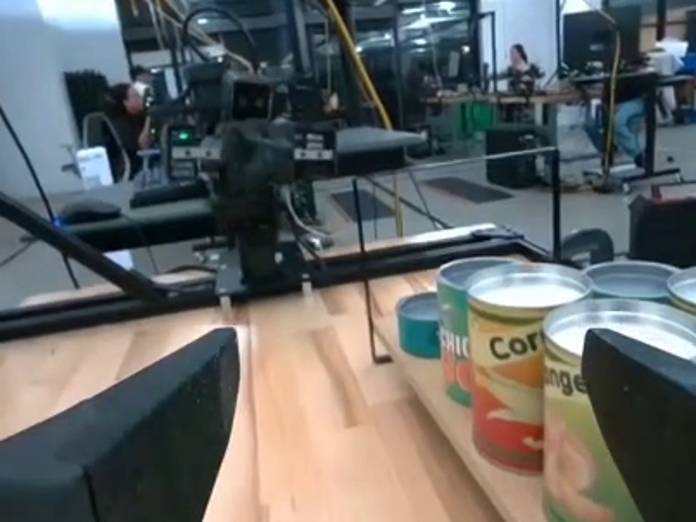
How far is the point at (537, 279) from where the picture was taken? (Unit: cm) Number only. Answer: 32.5
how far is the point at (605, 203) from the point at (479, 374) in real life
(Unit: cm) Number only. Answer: 391.8
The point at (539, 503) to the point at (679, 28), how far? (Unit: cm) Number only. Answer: 533.7
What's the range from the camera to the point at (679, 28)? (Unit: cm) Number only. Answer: 445.2
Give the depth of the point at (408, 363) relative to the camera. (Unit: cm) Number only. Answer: 44.0
